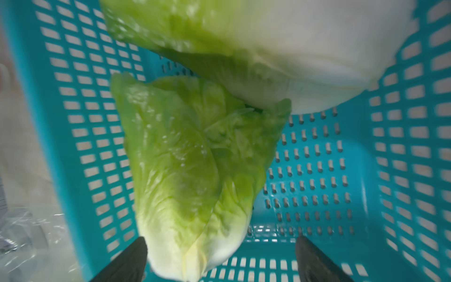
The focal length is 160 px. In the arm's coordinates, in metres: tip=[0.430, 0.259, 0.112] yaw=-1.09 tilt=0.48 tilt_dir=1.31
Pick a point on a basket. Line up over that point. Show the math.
Basket: at (357, 188)
Spot straight below the gripper: (235, 216)
Error right in the picture: about 0.095 m
Error up in the picture: about 0.011 m
Picture right, in the arm's axes = (cos(yaw), sin(yaw)) = (cos(-1.09), sin(-1.09)) = (0.462, -0.887)
Picture up, in the arm's axes = (-sin(yaw), cos(yaw)) = (0.887, 0.462)
Move = error right * picture right + error up * picture up = 0.095 * (0.462, -0.887) + 0.011 * (0.887, 0.462) = (0.054, -0.079) m
New position = tip + move = (0.430, 0.259) + (0.054, -0.079) = (0.484, 0.180) m
Length of the move = sqrt(0.054^2 + (-0.079)^2) = 0.096 m
Lined up before the move (within 0.02 m)? 0.096 >= 0.02, so no
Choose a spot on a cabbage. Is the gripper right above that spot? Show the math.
Cabbage: at (201, 142)
Spot straight below the gripper: (235, 216)
Error right in the picture: about -0.020 m
Error up in the picture: about 0.052 m
Picture right, in the arm's axes = (cos(yaw), sin(yaw)) = (cos(-1.09), sin(-1.09)) = (0.462, -0.887)
Picture up, in the arm's axes = (-sin(yaw), cos(yaw)) = (0.887, 0.462)
Move = error right * picture right + error up * picture up = -0.020 * (0.462, -0.887) + 0.052 * (0.887, 0.462) = (0.037, 0.042) m
New position = tip + move = (0.430, 0.259) + (0.037, 0.042) = (0.467, 0.301) m
Length of the move = sqrt(0.037^2 + 0.042^2) = 0.056 m
Lined up (within 0.02 m)? 0.056 >= 0.02, so no
